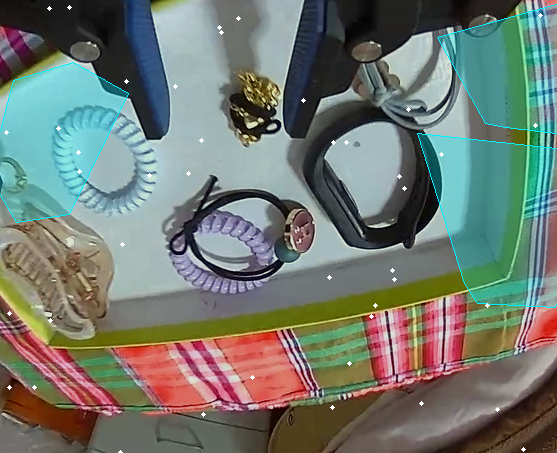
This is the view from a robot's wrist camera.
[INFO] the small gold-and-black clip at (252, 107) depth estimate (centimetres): 14.7
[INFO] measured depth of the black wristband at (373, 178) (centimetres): 17.7
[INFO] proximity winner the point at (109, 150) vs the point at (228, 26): point at (228, 26)
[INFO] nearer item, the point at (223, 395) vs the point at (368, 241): point at (368, 241)
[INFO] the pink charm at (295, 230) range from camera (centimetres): 18.1
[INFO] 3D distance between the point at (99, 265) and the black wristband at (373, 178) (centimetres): 14.9
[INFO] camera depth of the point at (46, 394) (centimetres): 33.7
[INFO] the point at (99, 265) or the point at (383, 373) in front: point at (99, 265)
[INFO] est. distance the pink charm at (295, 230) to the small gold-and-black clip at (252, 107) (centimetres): 6.0
